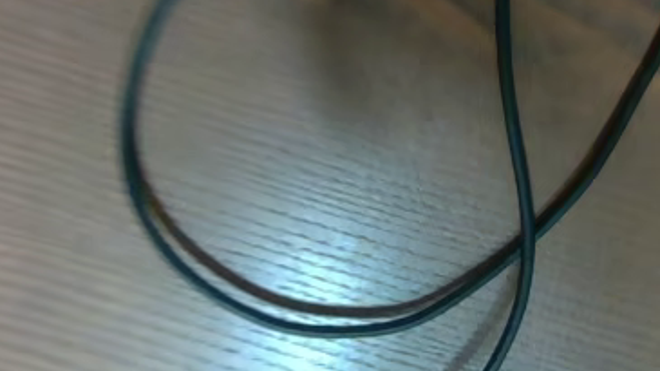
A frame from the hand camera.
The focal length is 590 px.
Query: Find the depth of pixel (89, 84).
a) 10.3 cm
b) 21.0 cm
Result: b)
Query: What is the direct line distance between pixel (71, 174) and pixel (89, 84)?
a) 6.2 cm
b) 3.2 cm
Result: b)
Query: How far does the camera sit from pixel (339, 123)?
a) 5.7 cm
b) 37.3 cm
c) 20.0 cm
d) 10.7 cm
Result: c)
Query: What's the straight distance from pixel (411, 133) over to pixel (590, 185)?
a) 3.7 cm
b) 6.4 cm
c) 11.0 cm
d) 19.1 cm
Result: b)
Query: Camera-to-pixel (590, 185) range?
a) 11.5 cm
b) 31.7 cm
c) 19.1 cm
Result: c)
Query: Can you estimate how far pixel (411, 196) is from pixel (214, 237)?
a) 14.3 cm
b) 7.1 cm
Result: b)
